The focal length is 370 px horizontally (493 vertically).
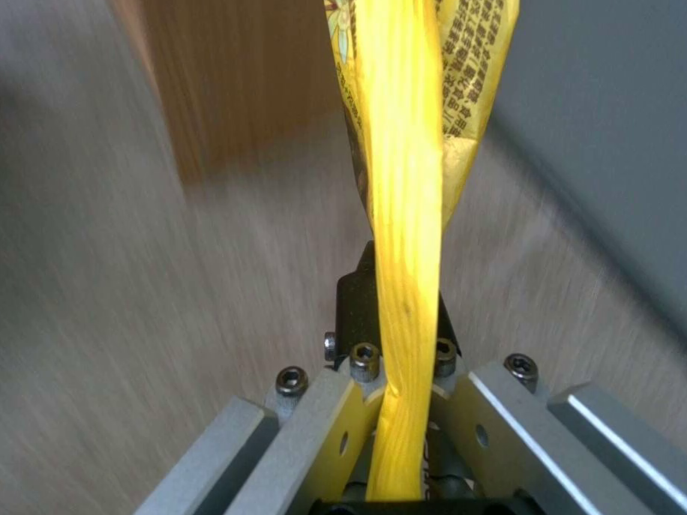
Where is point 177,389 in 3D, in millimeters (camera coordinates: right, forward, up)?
(-104, 229, -62)

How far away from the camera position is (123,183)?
288mm

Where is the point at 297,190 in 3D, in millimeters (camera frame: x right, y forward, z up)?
(-39, 312, 43)

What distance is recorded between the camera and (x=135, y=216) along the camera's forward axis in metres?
0.276

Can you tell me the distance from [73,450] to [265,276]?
5.35 inches

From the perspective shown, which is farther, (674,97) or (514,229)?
(514,229)

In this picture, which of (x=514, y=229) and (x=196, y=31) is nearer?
(x=196, y=31)

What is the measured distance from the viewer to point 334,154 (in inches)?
13.30

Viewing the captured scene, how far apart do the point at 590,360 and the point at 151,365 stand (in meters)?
0.318

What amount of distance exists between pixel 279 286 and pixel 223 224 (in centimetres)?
6.1

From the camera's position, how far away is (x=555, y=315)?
292 mm

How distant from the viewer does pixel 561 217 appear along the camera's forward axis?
34.3cm

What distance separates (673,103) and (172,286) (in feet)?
1.209

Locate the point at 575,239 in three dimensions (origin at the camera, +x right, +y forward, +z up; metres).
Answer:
(0.215, 0.332, 0.012)

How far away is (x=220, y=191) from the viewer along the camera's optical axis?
0.300m

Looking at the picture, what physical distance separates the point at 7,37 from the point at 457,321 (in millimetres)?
445

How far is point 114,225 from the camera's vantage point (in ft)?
0.888

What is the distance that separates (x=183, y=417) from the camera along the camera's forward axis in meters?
0.224

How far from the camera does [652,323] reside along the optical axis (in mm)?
301

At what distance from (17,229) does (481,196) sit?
37.2cm

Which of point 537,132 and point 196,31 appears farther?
point 537,132
